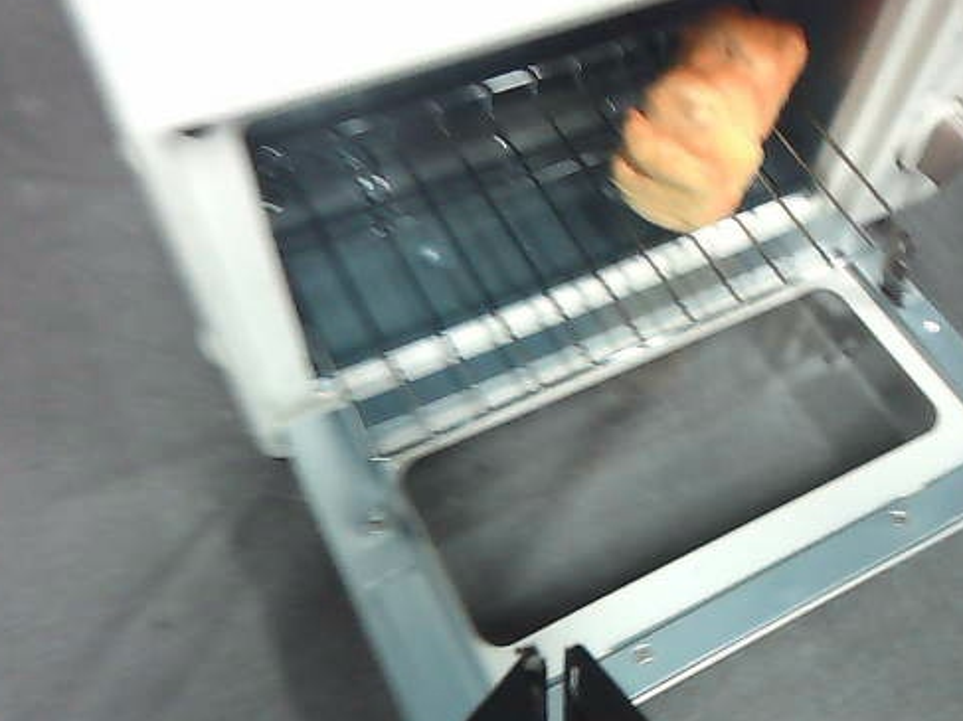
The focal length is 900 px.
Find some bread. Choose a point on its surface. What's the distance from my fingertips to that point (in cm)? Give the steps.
Where the fingertips would meet: at (564, 674), depth ≈ 12.3 cm
Bread: at (689, 160), depth ≈ 35.1 cm
Forward = object depth − fingertip depth = 35.1 − 12.3 = 22.8 cm
Right of the fingertips ≈ 5.1 cm
Down from the fingertips ≈ -14.6 cm
Straight-line distance = √(forward² + right² + down²) = √(22.8² + 5.1² + (-14.6)²) = 27.6 cm
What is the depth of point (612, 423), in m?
0.424
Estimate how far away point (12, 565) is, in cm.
37.4
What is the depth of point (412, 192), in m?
0.441
